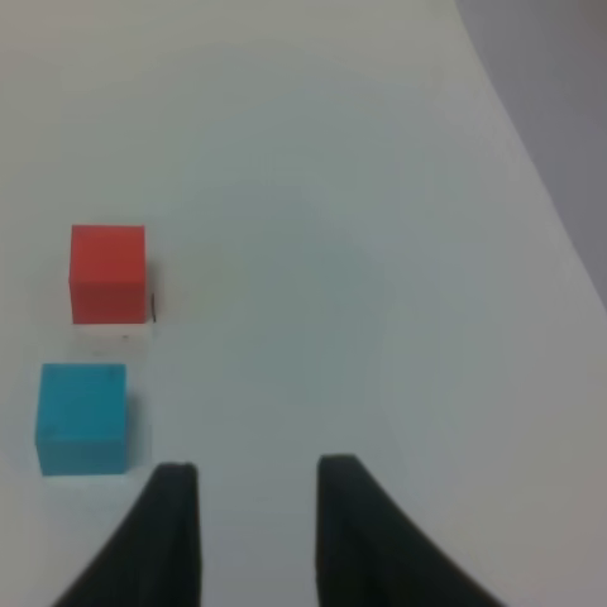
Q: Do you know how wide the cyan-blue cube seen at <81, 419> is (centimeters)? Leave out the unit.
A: 4.1
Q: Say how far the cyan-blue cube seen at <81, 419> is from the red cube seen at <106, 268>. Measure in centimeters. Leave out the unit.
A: 9.0
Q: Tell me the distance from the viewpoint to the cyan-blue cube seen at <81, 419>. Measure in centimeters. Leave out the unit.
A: 35.7
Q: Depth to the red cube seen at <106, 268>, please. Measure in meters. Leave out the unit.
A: 0.410
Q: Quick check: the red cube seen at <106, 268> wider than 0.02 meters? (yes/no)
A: yes
